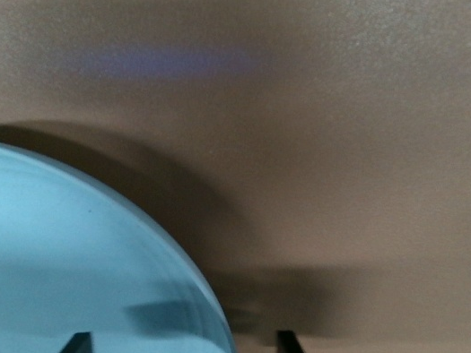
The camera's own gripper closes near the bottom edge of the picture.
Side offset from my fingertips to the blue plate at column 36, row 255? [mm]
64 mm left
